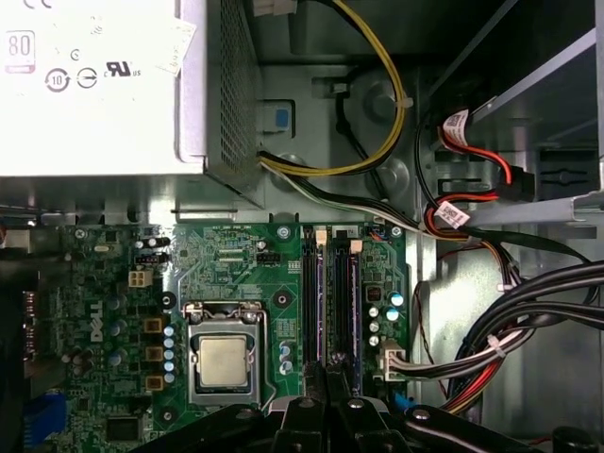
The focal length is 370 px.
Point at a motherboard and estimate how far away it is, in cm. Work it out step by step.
Location: (176, 323)
Endpoints: (47, 340), (406, 333)
Apparent span = √((406 − 47)² + (340 − 333)²) = 359 px
Physical span ≈ 23.4 cm
Depth = focal length × physical span / apparent span = 370 × 23.4 / 359 = 24.1 cm
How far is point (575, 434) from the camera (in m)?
0.230
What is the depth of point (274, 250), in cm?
24.3
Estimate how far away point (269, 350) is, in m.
0.241
